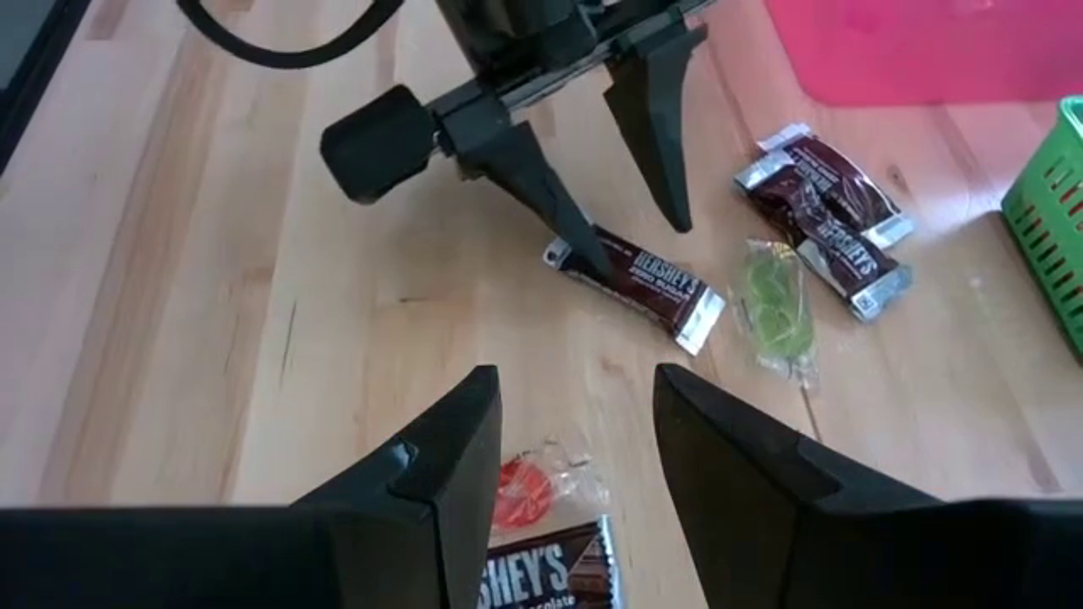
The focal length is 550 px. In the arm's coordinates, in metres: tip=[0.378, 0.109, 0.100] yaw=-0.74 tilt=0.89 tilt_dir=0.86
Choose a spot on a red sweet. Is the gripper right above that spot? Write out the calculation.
Red sweet: pixel (528, 493)
Where the gripper would land: (576, 500)
Offset right in the image ~ -0.018 m
Offset up in the image ~ 0.002 m
Image right, in the arm's axes = (cos(yaw), sin(yaw)) = (cos(-0.74), sin(-0.74)) = (0.738, -0.674)
Image up, in the arm's axes = (-sin(yaw), cos(yaw)) = (0.674, 0.738)
Move = offset right * image right + offset up * image up = -0.018 * (0.738, -0.674) + 0.002 * (0.674, 0.738) = (-0.012, 0.014) m
New position = tip + move = (0.378, 0.109) + (-0.012, 0.014) = (0.366, 0.123) m
Distance to move = sqrt((-0.012)**2 + 0.014**2) = 0.018 m
Lined up (within 0.02 m)? 0.018 < 0.02, so yes
